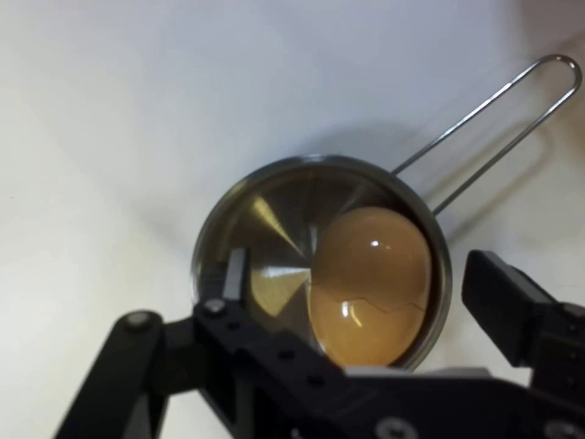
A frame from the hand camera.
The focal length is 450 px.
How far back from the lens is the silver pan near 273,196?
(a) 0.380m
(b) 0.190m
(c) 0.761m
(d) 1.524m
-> (b)
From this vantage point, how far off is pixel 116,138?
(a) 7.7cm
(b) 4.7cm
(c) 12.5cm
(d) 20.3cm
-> (d)
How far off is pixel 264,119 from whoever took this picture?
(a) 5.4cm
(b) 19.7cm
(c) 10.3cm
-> (b)
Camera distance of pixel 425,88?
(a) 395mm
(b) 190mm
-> (b)
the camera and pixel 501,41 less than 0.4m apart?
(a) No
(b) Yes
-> (b)
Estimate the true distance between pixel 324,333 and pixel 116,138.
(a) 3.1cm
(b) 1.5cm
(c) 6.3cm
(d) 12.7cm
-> (d)
